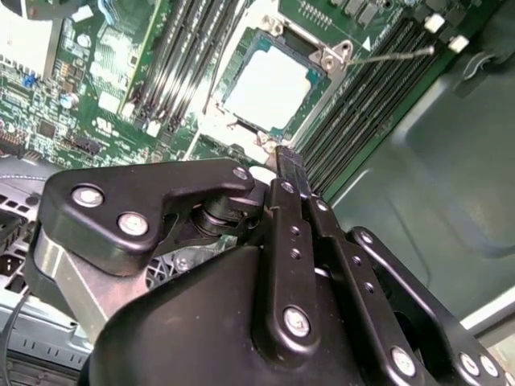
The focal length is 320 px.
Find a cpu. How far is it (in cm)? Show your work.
Position in the image: (269, 87)
Edges: (251, 122), (289, 58)
Size in pixels = √((289 - 251)² + (122 - 58)²) = 74 px
True size ≈ 4.9 cm
Depth = focal length · true size / size in pixels = 320 · 4.9 / 74 = 21.2 cm
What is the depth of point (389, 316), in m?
0.08
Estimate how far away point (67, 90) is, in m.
0.22
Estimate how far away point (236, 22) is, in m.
0.20
